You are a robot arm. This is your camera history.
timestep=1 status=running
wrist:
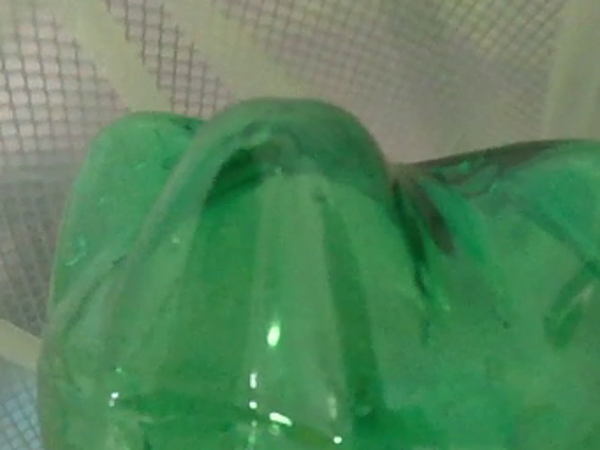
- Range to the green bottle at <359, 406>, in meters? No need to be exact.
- 0.06 metres
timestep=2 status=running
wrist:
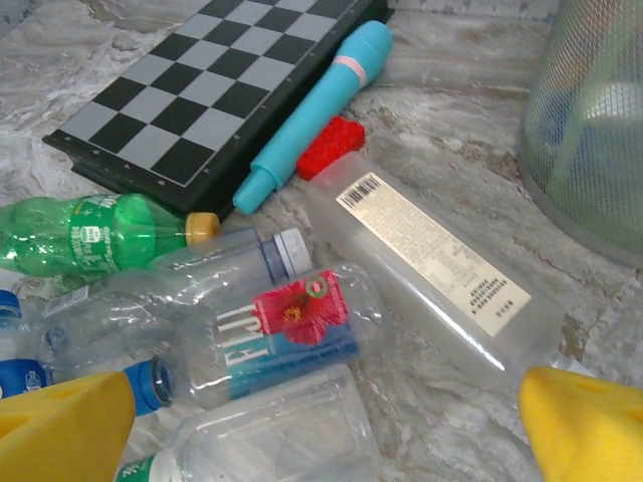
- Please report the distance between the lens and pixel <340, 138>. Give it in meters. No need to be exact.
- 0.34 metres
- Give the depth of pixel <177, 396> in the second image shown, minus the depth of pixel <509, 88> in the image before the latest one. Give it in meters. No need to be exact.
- 0.10 metres
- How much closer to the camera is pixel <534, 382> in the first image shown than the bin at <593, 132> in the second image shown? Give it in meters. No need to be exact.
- 0.16 metres
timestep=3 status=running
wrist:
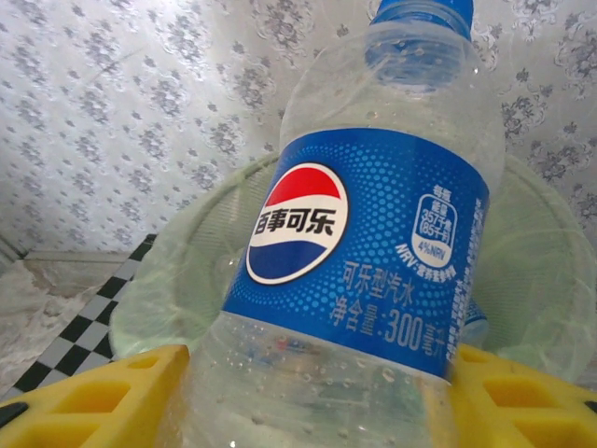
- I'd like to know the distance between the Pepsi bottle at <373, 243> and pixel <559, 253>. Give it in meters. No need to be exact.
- 0.20 metres
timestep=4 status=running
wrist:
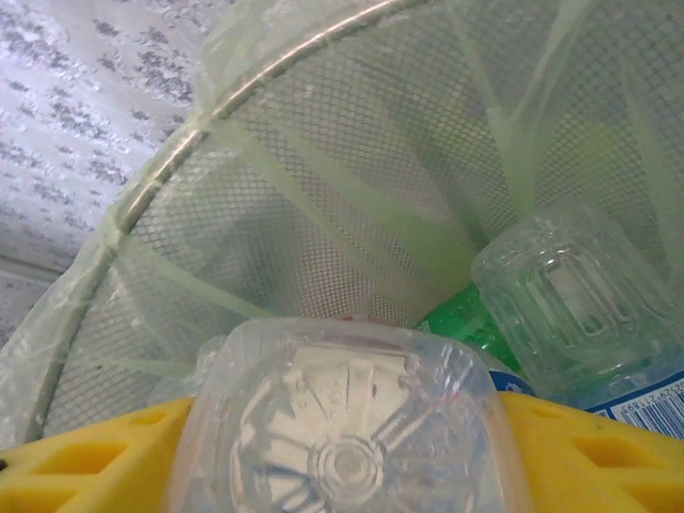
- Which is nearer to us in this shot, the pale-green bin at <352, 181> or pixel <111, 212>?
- pixel <111, 212>
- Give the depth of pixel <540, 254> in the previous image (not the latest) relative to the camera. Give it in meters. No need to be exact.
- 0.23 metres
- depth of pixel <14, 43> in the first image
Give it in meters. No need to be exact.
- 0.12 metres
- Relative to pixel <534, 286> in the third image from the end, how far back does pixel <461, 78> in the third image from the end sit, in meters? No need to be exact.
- 0.17 metres
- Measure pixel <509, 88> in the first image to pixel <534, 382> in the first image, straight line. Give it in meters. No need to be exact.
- 0.12 metres
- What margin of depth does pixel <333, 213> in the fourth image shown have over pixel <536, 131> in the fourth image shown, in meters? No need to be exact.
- 0.04 metres
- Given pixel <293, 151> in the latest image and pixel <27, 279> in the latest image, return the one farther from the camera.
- pixel <27, 279> in the latest image
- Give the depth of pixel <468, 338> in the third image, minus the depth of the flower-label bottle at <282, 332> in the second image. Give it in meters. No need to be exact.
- 0.07 metres
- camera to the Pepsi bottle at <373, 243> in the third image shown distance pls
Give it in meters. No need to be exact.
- 0.07 metres
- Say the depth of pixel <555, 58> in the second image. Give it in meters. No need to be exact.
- 0.24 metres
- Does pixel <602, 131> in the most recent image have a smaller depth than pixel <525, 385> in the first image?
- no
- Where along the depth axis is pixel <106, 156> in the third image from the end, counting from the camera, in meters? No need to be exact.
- 0.33 metres
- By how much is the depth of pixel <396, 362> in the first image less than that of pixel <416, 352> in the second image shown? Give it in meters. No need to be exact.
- 0.20 metres
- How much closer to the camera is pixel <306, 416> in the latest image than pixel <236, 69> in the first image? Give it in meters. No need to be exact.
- 0.07 metres
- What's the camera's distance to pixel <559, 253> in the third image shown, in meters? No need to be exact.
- 0.21 metres
